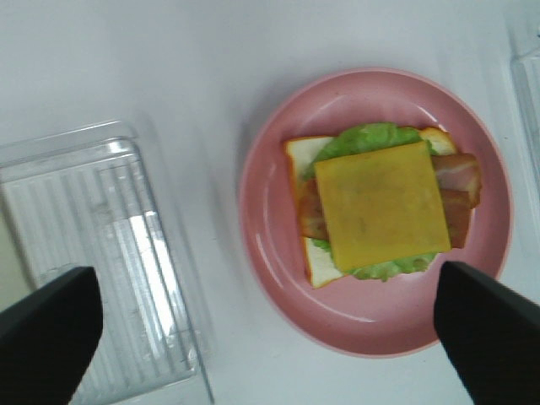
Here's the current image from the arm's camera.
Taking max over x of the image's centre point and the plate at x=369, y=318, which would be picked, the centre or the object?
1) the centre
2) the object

2

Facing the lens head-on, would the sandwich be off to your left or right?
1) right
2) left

2

